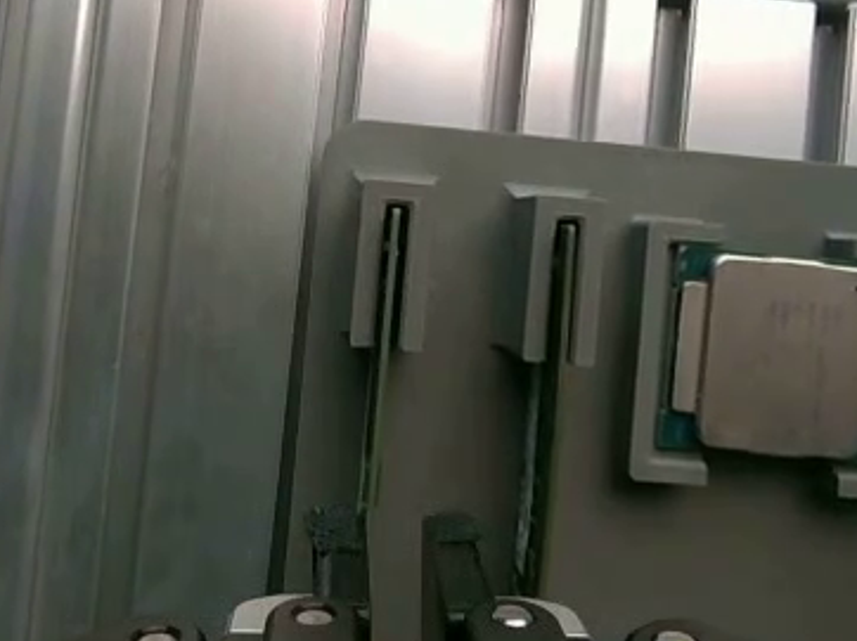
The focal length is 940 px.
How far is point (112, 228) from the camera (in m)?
0.22
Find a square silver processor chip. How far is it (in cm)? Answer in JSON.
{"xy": [789, 334], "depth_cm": 20.3}
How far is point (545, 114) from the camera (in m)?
0.23
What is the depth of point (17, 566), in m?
0.22
